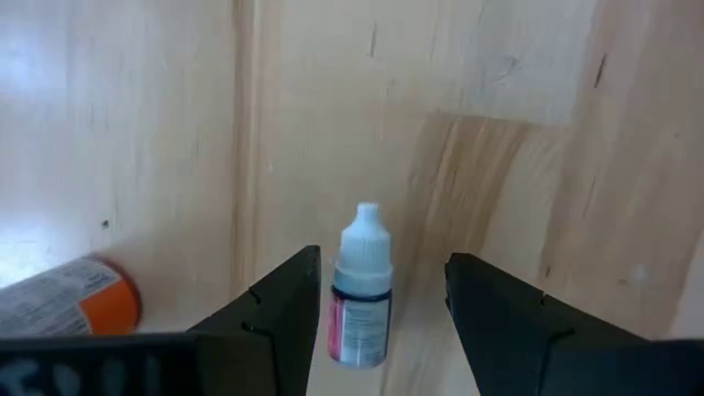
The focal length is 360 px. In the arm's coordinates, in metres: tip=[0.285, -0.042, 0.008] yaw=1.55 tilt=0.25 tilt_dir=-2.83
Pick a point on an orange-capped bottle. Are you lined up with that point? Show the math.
Orange-capped bottle: at (66, 308)
Spot straight below the gripper: (387, 263)
Gap right in the picture ~ -0.095 m
Gap up in the picture ~ -0.011 m
Picture right, in the arm's axes = (cos(yaw), sin(yaw)) = (cos(1.55), sin(1.55)) = (0.021, 1.000)
Picture up, in the arm's axes = (-sin(yaw), cos(yaw)) = (-1.000, 0.021)
Move = gap right * picture right + gap up * picture up = -0.095 * (0.021, 1.000) + (-0.011) * (-1.000, 0.021) = (0.009, -0.095) m
New position = tip + move = (0.285, -0.042) + (0.009, -0.095) = (0.294, -0.137) m
Distance to move = sqrt(0.009**2 + (-0.095)**2) = 0.095 m
Lined up (within 0.02 m)? 0.095 >= 0.02, so no
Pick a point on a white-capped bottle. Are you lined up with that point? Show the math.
White-capped bottle: at (361, 292)
Spot straight below the gripper: (387, 263)
Gap right in the picture ~ -0.008 m
Gap up in the picture ~ -0.005 m
Picture right, in the arm's axes = (cos(yaw), sin(yaw)) = (cos(1.55), sin(1.55)) = (0.021, 1.000)
Picture up, in the arm's axes = (-sin(yaw), cos(yaw)) = (-1.000, 0.021)
Move = gap right * picture right + gap up * picture up = -0.008 * (0.021, 1.000) + (-0.005) * (-1.000, 0.021) = (0.005, -0.008) m
New position = tip + move = (0.285, -0.042) + (0.005, -0.008) = (0.290, -0.050) m
Distance to move = sqrt(0.005**2 + (-0.008)**2) = 0.009 m
Lined up (within 0.02 m)? 0.009 < 0.02, so yes
